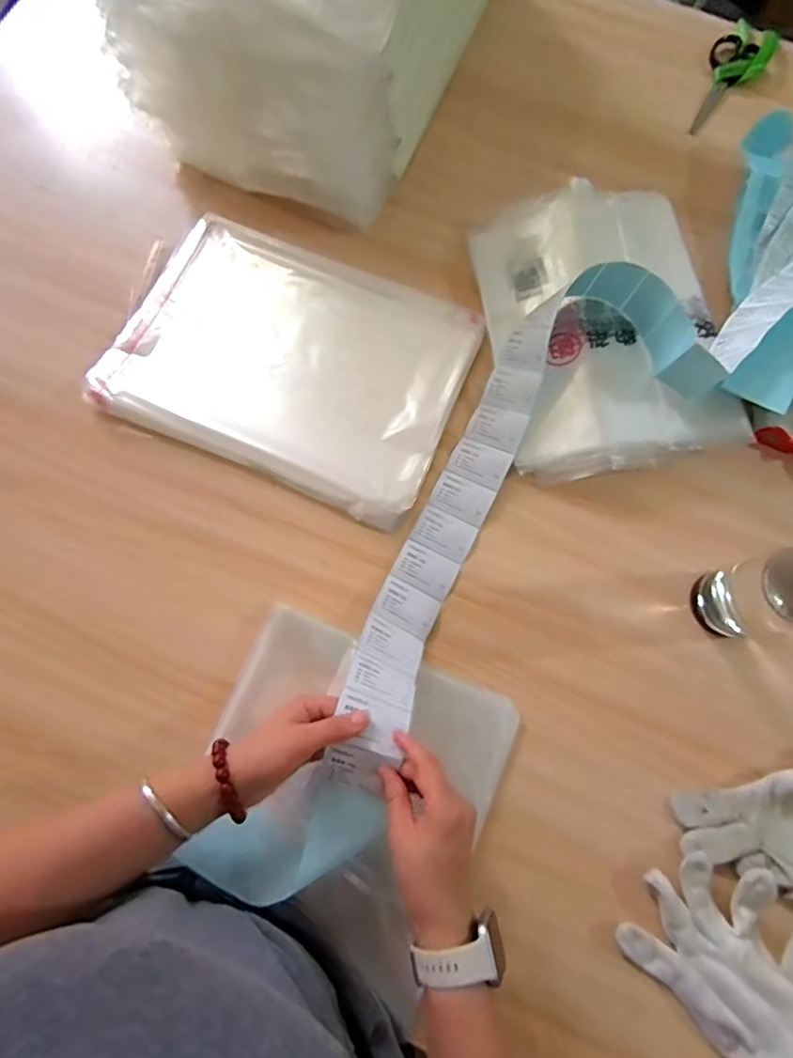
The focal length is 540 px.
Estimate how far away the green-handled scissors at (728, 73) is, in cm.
67.6
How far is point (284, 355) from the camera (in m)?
0.561
